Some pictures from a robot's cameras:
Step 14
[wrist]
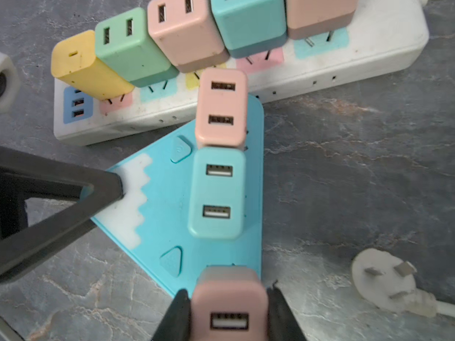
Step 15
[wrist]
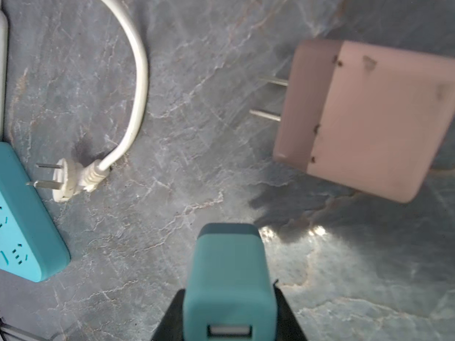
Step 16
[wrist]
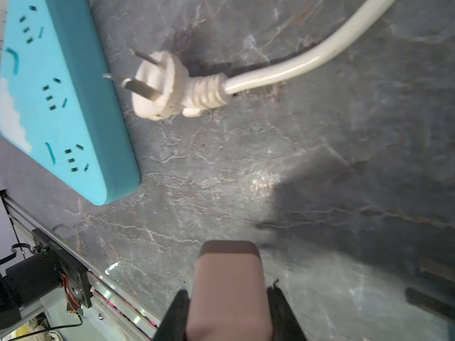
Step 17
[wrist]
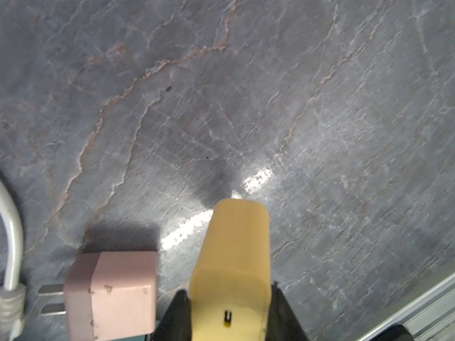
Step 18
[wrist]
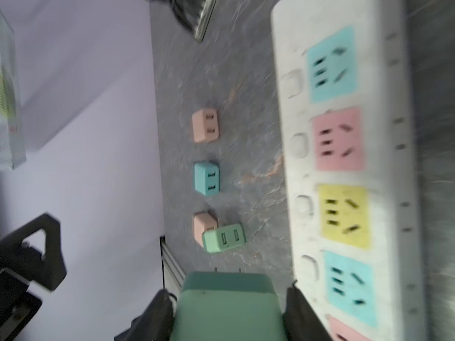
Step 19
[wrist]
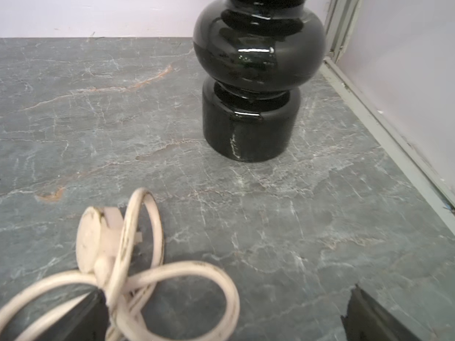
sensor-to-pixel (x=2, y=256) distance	16.1 centimeters.
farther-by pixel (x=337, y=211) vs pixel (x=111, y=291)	8.6 centimeters.
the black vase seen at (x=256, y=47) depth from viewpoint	16.5 centimeters.
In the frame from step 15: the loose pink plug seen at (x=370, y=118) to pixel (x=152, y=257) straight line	17.5 centimeters.
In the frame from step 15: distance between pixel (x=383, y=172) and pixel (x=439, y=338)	8.3 centimeters.
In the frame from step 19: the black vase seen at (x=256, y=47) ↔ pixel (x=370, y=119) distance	20.2 centimeters.
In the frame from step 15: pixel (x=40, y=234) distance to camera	25.5 centimeters.
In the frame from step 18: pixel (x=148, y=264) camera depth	73.3 centimeters.
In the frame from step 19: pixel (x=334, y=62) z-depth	42.9 centimeters.
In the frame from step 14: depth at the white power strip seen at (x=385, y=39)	15.5 centimeters.
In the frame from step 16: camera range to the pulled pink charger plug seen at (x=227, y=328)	7.0 centimeters.
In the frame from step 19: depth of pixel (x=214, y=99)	20.9 centimeters.
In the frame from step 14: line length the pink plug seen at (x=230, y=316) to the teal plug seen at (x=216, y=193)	4.6 centimeters.
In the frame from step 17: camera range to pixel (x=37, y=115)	12.3 centimeters.
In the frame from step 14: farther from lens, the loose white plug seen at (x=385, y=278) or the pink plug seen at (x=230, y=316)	The loose white plug.
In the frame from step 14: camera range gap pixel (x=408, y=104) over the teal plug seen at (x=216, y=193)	6.4 centimeters.
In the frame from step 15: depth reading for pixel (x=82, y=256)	25.6 centimeters.
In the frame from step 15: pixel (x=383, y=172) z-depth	7.7 centimeters.
